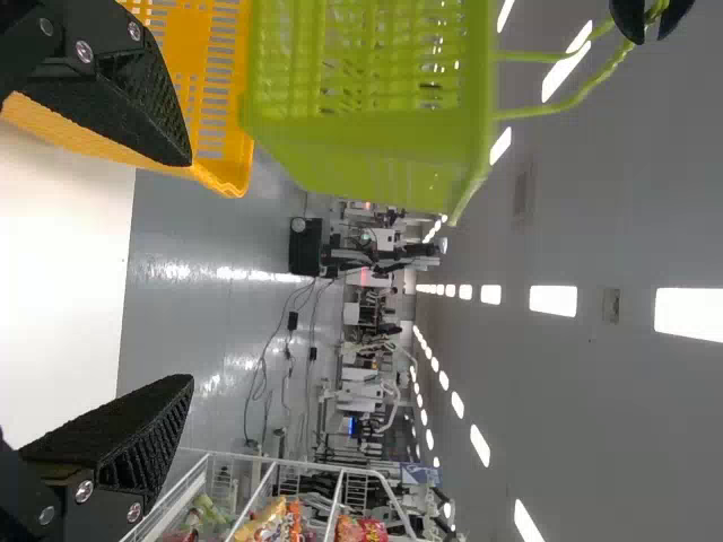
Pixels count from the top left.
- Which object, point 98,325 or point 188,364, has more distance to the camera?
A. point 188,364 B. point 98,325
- A.
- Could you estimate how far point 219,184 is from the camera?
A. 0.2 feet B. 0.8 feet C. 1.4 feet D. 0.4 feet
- C.
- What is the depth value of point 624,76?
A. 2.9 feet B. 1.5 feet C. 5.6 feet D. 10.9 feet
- D.
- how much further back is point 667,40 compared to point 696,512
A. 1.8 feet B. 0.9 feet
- A.
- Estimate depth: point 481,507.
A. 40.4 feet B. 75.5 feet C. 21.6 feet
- C.
